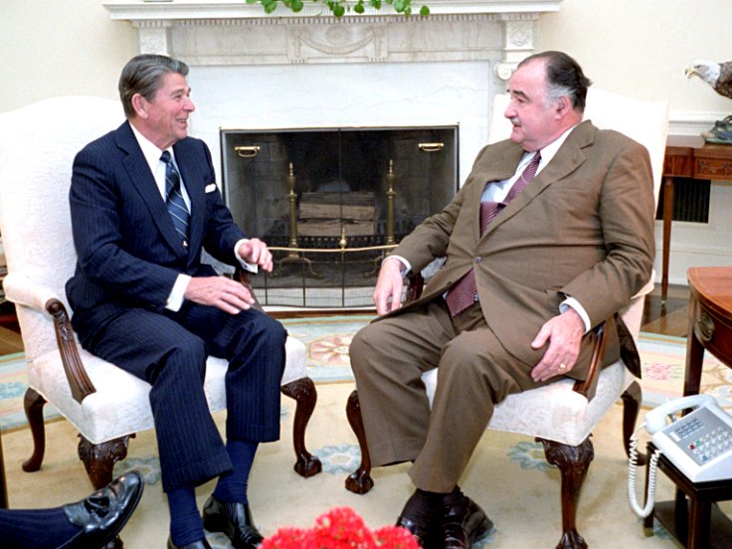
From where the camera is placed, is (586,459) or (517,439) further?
(517,439)

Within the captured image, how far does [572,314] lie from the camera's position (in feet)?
8.29

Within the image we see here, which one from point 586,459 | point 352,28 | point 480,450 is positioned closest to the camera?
point 586,459

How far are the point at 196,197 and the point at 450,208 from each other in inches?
30.9

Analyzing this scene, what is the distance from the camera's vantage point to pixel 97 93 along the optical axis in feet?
16.8

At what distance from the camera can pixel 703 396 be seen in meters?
2.61

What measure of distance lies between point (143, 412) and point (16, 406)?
4.17 feet

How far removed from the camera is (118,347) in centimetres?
266

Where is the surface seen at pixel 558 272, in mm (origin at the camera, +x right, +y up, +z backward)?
(532, 7, -2687)

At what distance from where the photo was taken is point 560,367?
2500 millimetres

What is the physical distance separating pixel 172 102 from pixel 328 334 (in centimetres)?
175

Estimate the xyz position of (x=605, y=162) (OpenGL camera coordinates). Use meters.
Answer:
(0.66, 0.31, -2.69)

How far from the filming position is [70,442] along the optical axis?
3335 millimetres

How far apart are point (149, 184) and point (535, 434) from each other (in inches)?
51.0

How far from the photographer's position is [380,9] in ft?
15.8

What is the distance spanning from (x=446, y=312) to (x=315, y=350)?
138 cm

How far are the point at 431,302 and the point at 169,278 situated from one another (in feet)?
2.52

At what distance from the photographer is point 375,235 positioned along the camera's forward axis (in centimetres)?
538

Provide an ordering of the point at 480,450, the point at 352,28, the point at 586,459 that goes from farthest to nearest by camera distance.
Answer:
the point at 352,28 > the point at 480,450 > the point at 586,459

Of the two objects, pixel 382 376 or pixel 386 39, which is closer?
pixel 382 376

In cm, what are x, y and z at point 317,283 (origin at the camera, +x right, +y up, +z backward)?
(-26, -5, -521)

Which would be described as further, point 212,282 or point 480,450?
point 480,450

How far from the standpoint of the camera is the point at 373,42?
5068 mm
